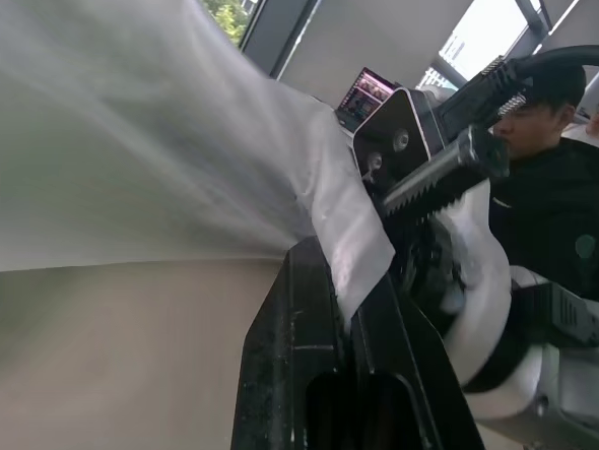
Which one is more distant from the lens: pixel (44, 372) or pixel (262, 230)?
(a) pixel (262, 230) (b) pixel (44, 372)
b
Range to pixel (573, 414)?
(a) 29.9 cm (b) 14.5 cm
b
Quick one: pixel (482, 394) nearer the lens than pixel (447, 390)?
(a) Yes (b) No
b
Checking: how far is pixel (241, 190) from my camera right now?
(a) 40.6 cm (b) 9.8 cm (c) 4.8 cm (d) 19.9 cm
b
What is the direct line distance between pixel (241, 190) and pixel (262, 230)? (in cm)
1.1 cm
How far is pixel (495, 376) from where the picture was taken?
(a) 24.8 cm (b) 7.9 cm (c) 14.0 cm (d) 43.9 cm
c
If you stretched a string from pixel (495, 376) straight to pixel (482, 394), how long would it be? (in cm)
0.9 cm
